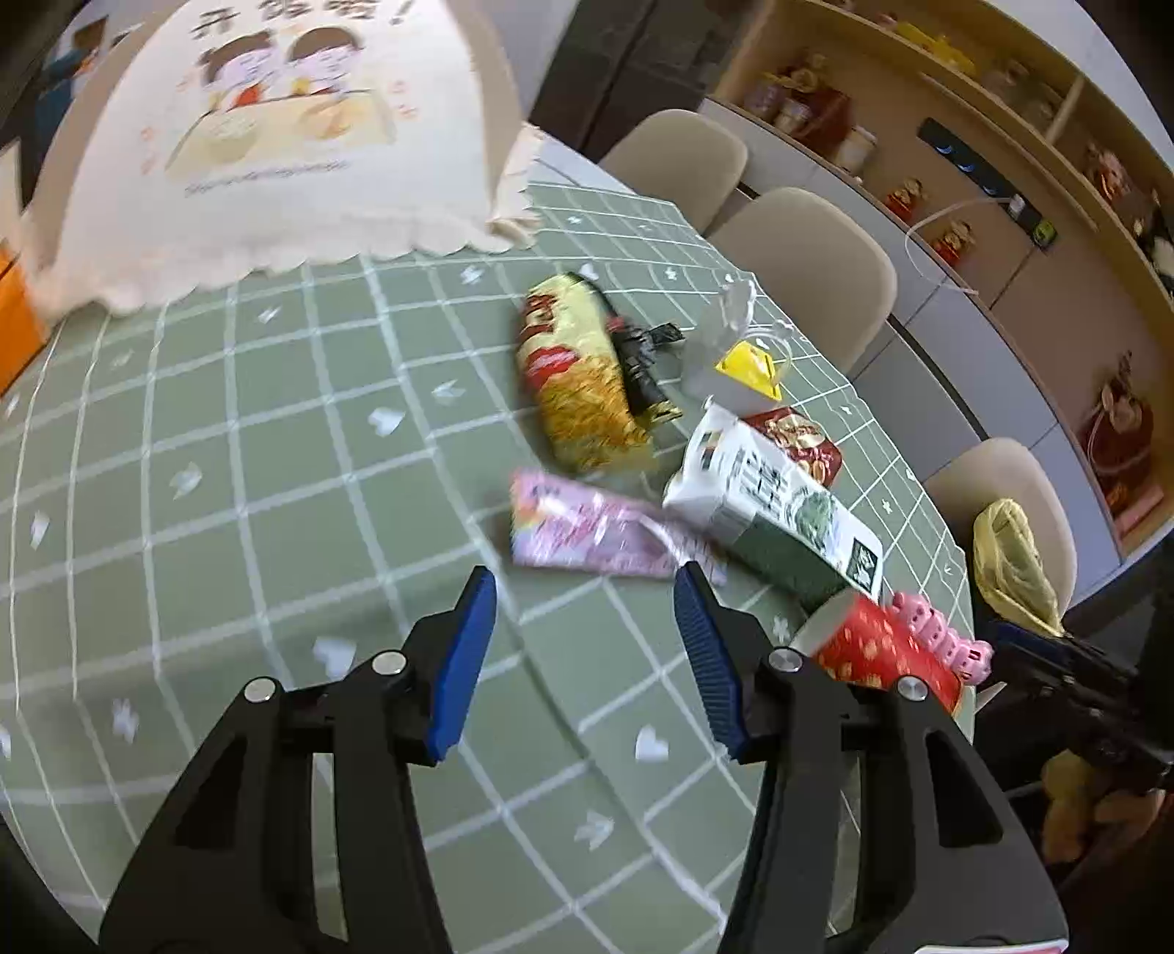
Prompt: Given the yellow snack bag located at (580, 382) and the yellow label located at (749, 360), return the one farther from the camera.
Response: the yellow label

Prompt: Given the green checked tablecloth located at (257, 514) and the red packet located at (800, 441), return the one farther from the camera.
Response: the red packet

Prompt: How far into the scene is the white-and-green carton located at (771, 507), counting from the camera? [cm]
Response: ~21.3 centimetres

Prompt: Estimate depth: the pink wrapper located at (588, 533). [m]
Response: ~0.186 metres

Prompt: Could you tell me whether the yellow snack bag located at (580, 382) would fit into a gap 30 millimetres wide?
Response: no

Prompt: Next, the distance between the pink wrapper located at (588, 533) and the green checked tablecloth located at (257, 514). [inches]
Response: ~5.4 inches

